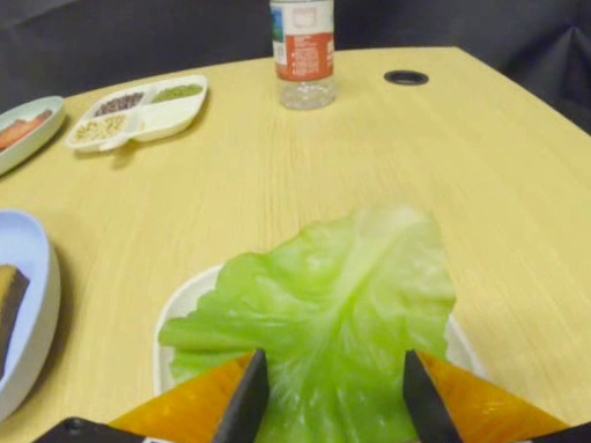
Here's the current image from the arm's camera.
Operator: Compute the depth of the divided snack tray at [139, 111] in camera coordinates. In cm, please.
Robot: Approximately 39.1 cm.
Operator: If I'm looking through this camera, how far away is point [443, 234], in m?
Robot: Its depth is about 0.216 m.
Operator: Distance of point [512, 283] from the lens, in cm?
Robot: 17.7 cm or so.
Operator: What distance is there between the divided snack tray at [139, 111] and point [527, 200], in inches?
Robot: Around 16.1 in, point to point.
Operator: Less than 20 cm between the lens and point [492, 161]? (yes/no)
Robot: No.
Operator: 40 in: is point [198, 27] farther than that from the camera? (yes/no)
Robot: No.
